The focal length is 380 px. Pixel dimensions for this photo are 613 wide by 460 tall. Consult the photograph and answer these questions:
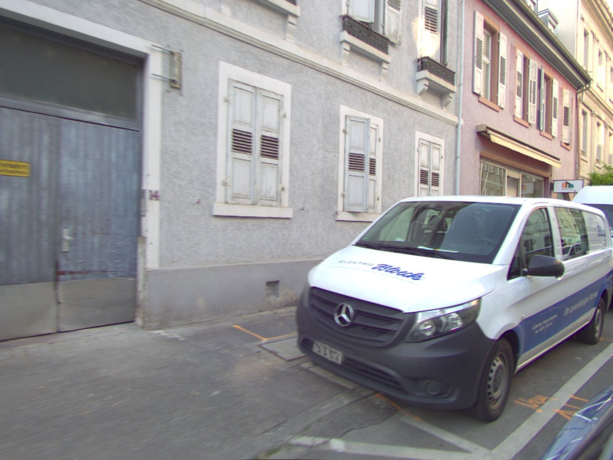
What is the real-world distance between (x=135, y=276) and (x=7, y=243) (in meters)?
1.41

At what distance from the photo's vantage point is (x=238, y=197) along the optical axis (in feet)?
18.5

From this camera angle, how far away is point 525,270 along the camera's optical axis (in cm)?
351

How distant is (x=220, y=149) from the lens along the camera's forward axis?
5.43m

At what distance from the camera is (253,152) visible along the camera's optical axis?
19.0 feet

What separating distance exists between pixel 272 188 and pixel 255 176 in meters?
0.40

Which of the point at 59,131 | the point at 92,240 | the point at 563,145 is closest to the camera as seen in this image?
the point at 59,131

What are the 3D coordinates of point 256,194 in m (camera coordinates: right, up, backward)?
(-0.77, 0.53, -5.85)

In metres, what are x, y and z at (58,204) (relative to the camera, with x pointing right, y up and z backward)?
(-2.84, 0.28, -4.17)

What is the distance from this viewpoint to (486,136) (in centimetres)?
1143

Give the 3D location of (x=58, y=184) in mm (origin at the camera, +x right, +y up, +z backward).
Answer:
(-2830, 503, -4158)

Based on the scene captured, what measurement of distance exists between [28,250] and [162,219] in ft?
4.90

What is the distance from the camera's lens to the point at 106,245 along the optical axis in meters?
4.56

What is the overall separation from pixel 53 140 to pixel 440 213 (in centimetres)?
445

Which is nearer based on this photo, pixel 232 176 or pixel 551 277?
pixel 551 277

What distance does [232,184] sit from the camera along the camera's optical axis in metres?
5.56

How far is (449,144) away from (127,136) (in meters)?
8.05

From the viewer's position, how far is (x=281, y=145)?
6167mm

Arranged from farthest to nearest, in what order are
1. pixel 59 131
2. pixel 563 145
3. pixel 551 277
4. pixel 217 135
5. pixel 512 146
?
pixel 563 145, pixel 512 146, pixel 217 135, pixel 59 131, pixel 551 277

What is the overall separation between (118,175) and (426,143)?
7.09 meters

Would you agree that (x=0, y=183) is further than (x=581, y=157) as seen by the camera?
No

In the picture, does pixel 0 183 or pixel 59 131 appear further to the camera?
pixel 59 131

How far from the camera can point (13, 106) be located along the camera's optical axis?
386cm
